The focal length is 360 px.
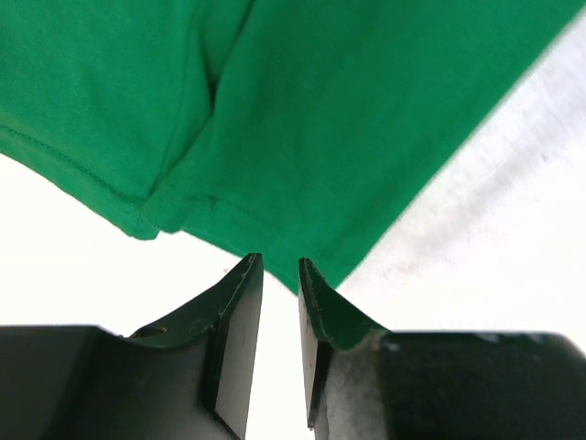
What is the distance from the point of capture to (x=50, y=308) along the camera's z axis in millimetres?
230

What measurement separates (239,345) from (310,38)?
0.117 metres

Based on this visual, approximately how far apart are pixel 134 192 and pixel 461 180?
0.156m

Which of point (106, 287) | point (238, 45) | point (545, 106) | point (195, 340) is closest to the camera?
point (195, 340)

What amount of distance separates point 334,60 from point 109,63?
0.090 meters

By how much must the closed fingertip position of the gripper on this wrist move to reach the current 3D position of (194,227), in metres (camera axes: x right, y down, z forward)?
(-0.042, -0.015, 0.026)

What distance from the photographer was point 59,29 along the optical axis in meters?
0.137

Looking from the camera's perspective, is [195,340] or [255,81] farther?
[255,81]

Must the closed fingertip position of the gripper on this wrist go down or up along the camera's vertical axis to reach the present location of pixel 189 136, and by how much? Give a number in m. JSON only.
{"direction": "up", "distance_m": 0.053}

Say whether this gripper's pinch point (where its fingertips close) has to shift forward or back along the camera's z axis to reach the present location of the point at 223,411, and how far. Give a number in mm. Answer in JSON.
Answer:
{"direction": "back", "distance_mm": 73}

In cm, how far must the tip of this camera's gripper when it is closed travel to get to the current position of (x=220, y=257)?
6.6

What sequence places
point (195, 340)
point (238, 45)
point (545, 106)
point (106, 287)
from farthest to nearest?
point (106, 287) → point (545, 106) → point (238, 45) → point (195, 340)

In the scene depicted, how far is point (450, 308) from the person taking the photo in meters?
0.227

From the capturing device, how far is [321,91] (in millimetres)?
152

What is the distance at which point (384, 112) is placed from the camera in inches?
6.19

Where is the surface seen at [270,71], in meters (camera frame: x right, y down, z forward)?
(-0.008, -0.062, 0.145)

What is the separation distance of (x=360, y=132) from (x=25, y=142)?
0.489 ft

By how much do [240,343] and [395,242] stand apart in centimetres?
12.6

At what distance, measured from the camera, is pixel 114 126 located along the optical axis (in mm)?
151

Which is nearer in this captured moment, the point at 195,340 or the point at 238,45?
the point at 195,340

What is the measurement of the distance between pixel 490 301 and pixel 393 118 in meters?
0.139

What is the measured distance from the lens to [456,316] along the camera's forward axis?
0.758 feet

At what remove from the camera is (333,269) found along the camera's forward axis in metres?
0.201

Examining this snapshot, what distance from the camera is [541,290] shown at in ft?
0.711

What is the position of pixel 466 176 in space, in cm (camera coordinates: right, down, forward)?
(8.6, -2.3, 17.5)

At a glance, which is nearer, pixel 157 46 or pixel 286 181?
pixel 157 46

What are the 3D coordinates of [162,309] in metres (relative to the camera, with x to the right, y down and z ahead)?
(-0.082, 0.055, 0.230)
